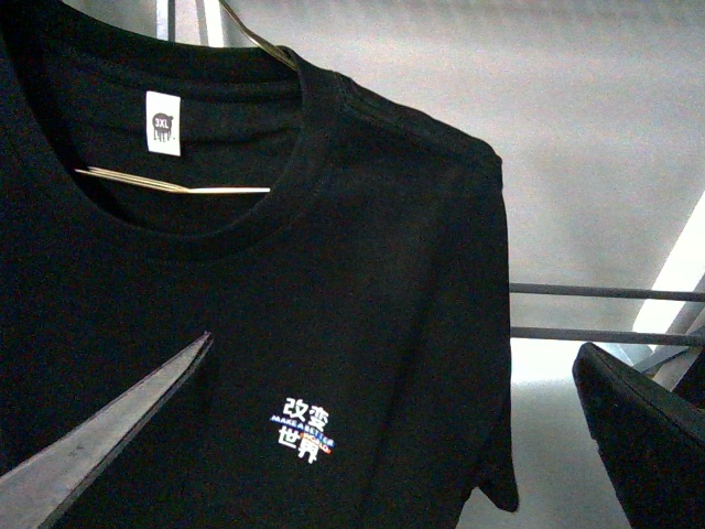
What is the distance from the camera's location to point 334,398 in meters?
0.294

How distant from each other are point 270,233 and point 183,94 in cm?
8.9

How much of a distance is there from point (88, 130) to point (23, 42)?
0.163ft

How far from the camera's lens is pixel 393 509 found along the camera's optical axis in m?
0.321

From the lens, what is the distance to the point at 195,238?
0.244 metres

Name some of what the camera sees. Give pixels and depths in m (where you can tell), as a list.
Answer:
- slim coat hanger (164, 185)
- black T-shirt (364, 277): 0.265 m

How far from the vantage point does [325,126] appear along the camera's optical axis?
0.754ft

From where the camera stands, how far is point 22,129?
8.93 inches

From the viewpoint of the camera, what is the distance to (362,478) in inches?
12.12

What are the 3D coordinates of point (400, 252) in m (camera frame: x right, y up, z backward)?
(0.028, 0.011, -0.259)

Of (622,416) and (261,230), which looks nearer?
(622,416)

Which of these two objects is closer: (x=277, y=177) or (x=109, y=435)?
(x=109, y=435)

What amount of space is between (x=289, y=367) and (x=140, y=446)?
0.219 metres

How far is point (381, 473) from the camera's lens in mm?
317

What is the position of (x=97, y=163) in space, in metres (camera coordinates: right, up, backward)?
(-0.150, 0.063, -0.256)

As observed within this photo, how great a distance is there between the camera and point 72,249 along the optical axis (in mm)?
250

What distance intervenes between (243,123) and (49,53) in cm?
10.8
